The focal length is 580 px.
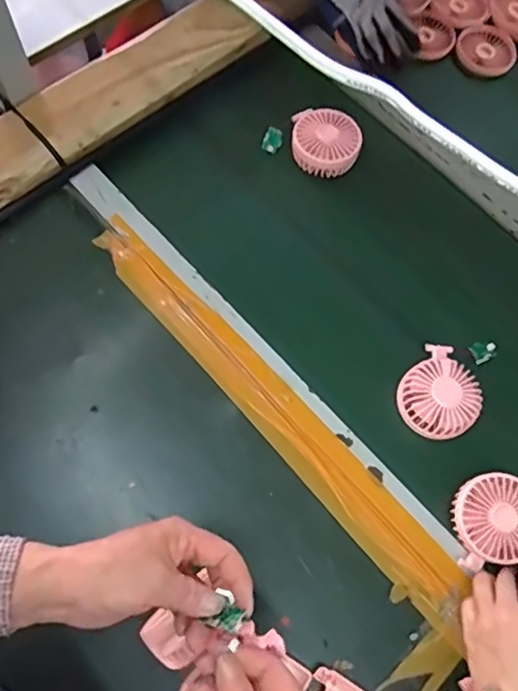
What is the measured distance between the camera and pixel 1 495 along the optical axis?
0.623m

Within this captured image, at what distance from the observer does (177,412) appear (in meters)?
0.647

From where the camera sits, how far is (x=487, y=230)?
30.84 inches

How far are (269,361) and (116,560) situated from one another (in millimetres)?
348

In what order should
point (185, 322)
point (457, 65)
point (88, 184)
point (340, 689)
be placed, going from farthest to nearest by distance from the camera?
point (457, 65) > point (88, 184) > point (185, 322) > point (340, 689)

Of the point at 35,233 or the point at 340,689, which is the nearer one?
the point at 340,689

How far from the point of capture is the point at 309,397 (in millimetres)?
652

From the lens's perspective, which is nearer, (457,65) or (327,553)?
(327,553)

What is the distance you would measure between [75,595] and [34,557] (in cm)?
3.4

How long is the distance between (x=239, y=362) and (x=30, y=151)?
14.13 inches

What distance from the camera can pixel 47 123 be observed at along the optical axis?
72.4 cm

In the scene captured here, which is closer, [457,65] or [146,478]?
[146,478]

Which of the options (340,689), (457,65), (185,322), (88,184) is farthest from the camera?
(457,65)

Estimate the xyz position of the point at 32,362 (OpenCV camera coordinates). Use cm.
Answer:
(-25.8, 1.9, 66.1)

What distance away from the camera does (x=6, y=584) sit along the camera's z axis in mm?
346

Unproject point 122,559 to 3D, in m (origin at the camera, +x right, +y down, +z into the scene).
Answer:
(-0.084, 0.131, 0.357)

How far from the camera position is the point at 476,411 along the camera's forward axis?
64.3cm

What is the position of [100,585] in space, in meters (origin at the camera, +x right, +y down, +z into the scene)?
(-0.097, 0.147, 0.355)

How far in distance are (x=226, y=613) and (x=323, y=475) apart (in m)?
0.273

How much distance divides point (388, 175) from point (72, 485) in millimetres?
566

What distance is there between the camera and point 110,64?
0.777 meters

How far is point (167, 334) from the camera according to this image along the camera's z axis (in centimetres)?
68.1

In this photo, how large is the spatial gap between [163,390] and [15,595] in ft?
1.063
